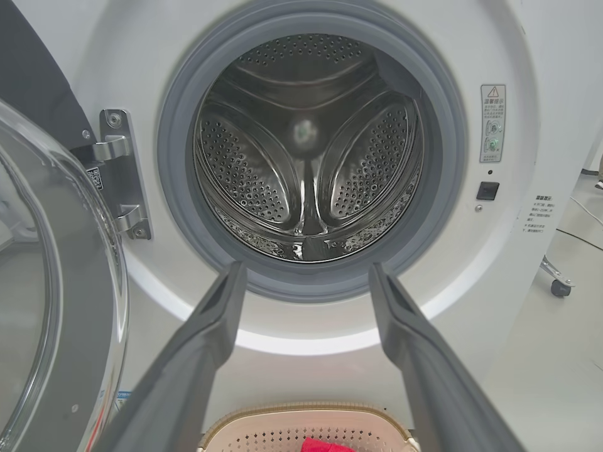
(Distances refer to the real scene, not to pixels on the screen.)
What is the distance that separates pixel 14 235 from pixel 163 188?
0.440 ft

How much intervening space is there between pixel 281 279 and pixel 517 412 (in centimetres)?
52.3

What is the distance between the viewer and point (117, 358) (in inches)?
8.10

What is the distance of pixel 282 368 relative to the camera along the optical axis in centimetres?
38.4

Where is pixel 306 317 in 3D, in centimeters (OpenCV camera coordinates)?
(0.6, 11.1, 37.1)

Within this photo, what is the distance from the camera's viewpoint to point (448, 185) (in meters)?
0.296

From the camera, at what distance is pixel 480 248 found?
12.95 inches

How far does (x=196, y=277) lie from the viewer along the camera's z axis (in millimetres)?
343

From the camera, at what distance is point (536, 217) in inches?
11.72

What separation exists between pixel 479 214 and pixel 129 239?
0.363m

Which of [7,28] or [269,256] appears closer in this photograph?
[7,28]

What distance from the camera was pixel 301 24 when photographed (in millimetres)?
239

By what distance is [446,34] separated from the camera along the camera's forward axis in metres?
0.238

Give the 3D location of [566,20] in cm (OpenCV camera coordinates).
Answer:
(20.9, -16.3, 21.9)

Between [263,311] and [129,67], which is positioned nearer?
[129,67]

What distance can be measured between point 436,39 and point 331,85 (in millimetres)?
263

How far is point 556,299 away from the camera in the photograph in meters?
0.831

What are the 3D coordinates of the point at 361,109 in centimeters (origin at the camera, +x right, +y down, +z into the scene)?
(10.1, -19.7, 51.4)

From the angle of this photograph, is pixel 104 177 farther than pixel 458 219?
No

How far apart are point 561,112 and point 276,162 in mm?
425

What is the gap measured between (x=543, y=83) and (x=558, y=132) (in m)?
0.049

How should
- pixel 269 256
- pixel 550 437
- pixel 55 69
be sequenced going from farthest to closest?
pixel 550 437 → pixel 269 256 → pixel 55 69

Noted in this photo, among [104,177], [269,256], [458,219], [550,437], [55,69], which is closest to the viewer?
[55,69]
